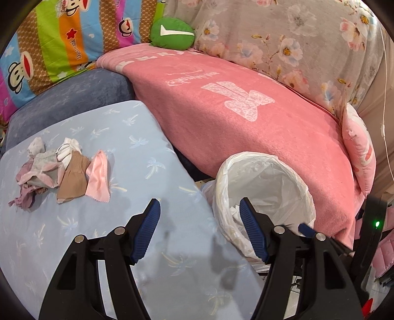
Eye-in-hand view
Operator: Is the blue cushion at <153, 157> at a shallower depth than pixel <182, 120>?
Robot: Yep
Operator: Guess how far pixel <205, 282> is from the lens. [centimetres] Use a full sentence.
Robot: Pixel <205, 282> has a depth from the camera of 17.1 centimetres.
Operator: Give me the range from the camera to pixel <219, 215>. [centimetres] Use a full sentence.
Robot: Looking through the camera, pixel <219, 215> is about 23.3 centimetres away.
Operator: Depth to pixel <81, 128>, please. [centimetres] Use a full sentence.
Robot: The depth of pixel <81, 128> is 31.3 centimetres.
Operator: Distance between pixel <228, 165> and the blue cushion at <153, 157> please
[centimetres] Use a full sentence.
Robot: The actual distance between pixel <228, 165> and the blue cushion at <153, 157> is close to 15.3 centimetres.
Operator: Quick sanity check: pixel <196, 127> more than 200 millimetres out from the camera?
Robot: Yep
